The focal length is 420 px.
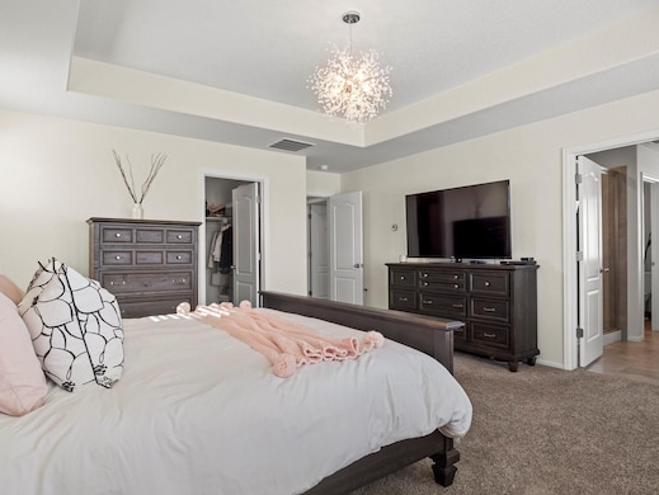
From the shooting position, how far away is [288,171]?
5.45 meters

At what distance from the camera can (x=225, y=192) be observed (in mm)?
6515

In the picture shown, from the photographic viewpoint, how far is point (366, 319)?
2.53 metres

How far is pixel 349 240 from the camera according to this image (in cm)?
611

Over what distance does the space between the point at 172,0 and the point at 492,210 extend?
3.38 metres

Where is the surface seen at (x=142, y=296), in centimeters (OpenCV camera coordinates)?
(-169, 44, 383)

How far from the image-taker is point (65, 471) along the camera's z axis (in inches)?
45.0

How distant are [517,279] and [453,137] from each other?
1.74m

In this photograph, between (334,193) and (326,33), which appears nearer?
(326,33)

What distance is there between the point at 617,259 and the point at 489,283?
7.85 feet

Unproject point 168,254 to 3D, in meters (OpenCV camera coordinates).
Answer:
(-1.52, 0.07, 3.99)

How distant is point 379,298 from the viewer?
6.03 m

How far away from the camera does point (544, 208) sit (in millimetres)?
4234

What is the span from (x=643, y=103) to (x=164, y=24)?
12.4 ft

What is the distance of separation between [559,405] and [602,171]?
2.90m

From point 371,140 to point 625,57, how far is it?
8.33 ft

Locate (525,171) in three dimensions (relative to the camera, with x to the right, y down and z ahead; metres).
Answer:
(2.00, -0.77, 4.37)

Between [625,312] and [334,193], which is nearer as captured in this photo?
[625,312]

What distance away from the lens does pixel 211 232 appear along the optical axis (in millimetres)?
6301

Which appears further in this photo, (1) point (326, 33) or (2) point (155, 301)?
(2) point (155, 301)

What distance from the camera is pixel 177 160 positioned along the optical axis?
15.1 feet

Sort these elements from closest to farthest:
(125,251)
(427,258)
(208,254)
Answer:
(125,251)
(427,258)
(208,254)

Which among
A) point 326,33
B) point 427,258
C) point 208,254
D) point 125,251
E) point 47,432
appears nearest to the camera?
point 47,432
